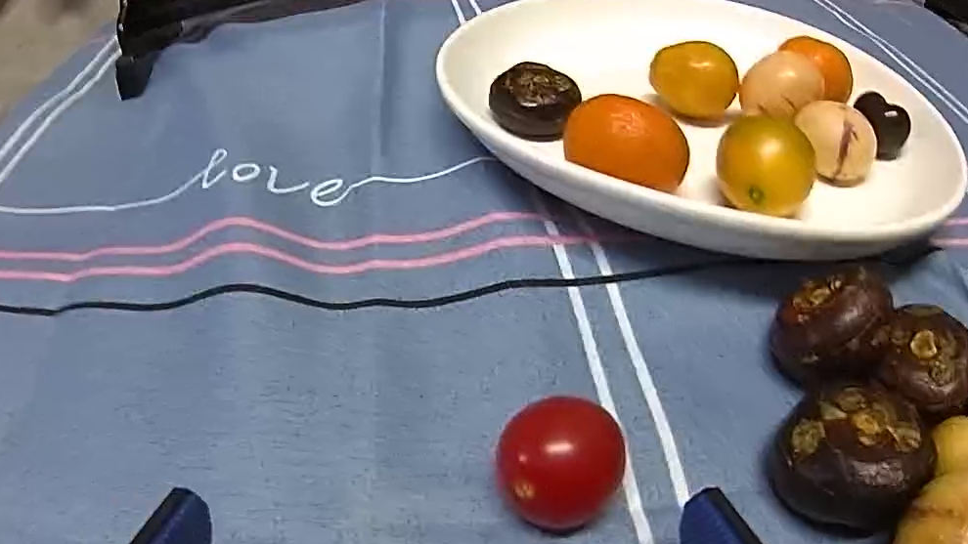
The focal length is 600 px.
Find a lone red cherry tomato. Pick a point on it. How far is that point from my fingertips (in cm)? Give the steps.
Where the fingertips would meet: at (441, 478), depth ≈ 13.1 cm
Lone red cherry tomato: at (561, 463), depth ≈ 12.4 cm
Forward = object depth − fingertip depth = 12.4 − 13.1 = -0.7 cm
Right of the fingertips ≈ 2.6 cm
Down from the fingertips ≈ -0.5 cm
Total distance = √(forward² + right² + down²) = √((-0.7)² + 2.6² + (-0.5)²) = 2.7 cm
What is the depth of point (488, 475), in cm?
14.8
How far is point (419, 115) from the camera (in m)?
0.28
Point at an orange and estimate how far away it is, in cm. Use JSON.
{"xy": [625, 143], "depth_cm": 18.3}
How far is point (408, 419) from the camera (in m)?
0.16
